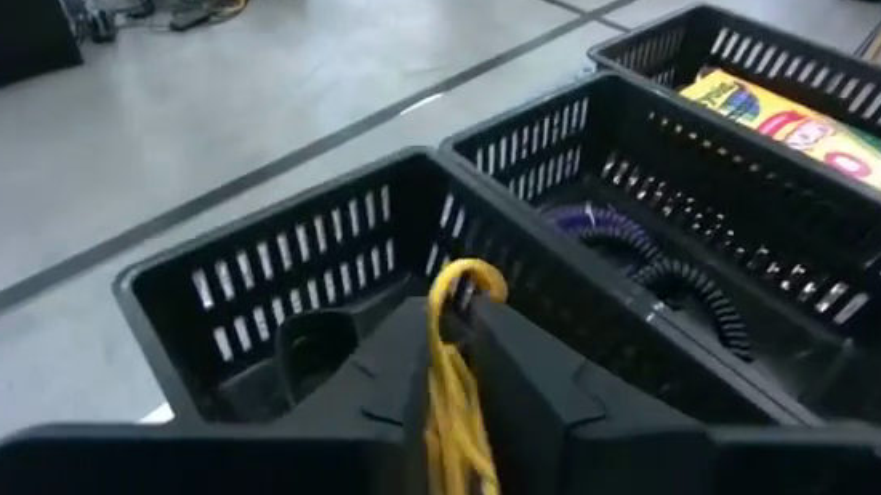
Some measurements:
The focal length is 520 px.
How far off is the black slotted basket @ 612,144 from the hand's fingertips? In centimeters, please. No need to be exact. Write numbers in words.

nineteen centimetres

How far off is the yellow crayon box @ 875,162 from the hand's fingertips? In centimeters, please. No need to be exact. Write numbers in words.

twenty-five centimetres

